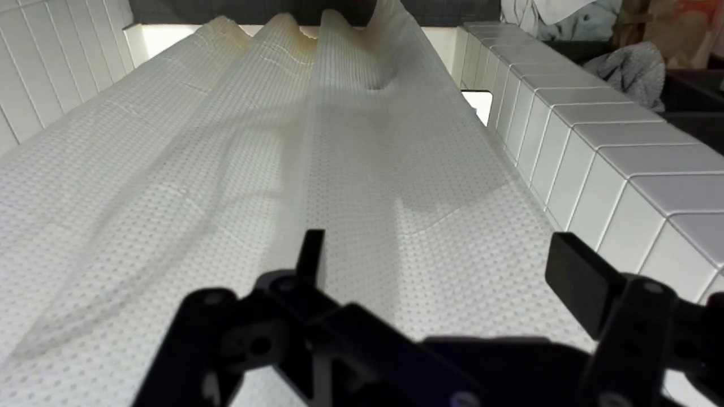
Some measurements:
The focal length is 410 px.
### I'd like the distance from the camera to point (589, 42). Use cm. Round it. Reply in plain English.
The distance from the camera to point (589, 42) is 115 cm.

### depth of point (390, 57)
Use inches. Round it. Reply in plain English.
In this image, the depth of point (390, 57) is roughly 33 in.

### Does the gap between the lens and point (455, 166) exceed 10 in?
Yep

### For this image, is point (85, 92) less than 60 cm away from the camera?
Nope

